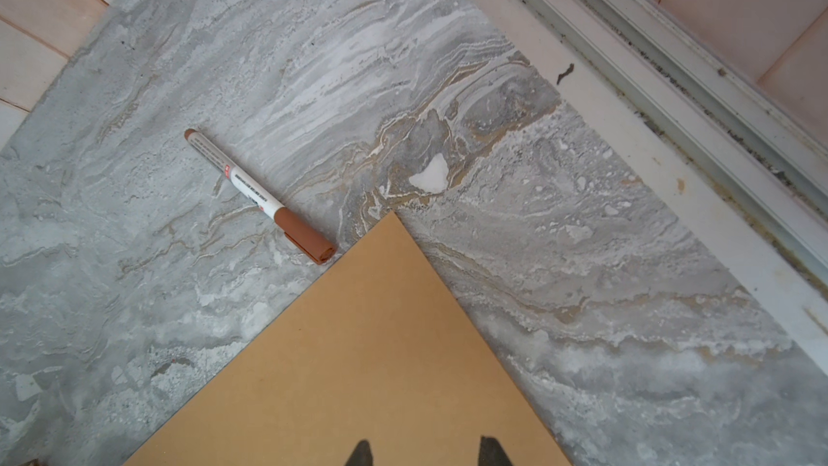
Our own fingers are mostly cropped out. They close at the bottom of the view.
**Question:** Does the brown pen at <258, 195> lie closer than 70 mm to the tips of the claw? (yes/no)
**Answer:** No.

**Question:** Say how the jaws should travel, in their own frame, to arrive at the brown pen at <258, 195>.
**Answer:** Left: 104 mm, then up: 40 mm, then forward: 130 mm.

